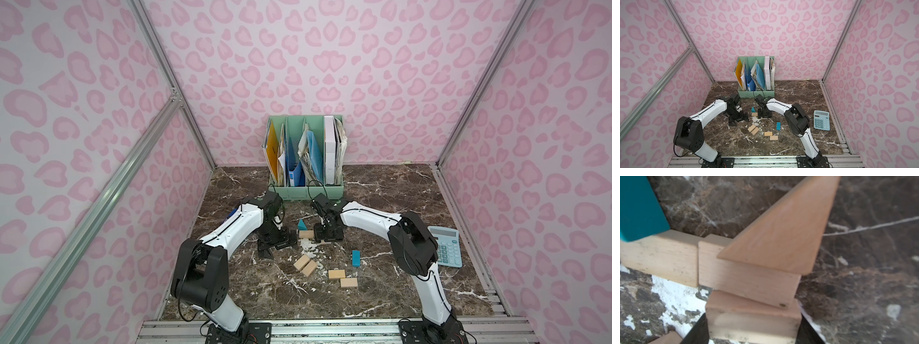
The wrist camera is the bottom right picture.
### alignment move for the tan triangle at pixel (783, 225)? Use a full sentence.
To aim the arm at the tan triangle at pixel (783, 225), jog it 1.2 centimetres right and 7.2 centimetres up.

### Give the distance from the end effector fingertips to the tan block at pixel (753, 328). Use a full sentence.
Measured at the fingertips, my distance to the tan block at pixel (753, 328) is 1.2 centimetres.

